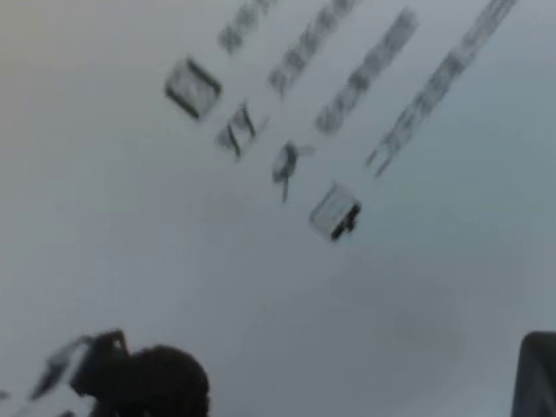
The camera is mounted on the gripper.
What is the distance between point [171, 100] and point [72, 296], measured point to point? (in centimeters) 4.5 centimeters
What is the distance between point [94, 288] and point [143, 112], measured point to point? (in centimeters) 3.7 centimeters
What is the distance between point [236, 395] and point [214, 108], measured point to point? (in centimeters) 5.8 centimeters
what is distance of point [500, 223] to the camera
(in centimeters) 16.4 centimeters
please estimate depth for point [143, 112]
(in centimeters) 16.2 centimeters
Along the viewing direction, how far away is point [72, 296]? (in centimeters) 16.4 centimeters
Are the camera and point [94, 288] separated by more than 39 centimeters? Write 1 for yes and 0 for no. 0
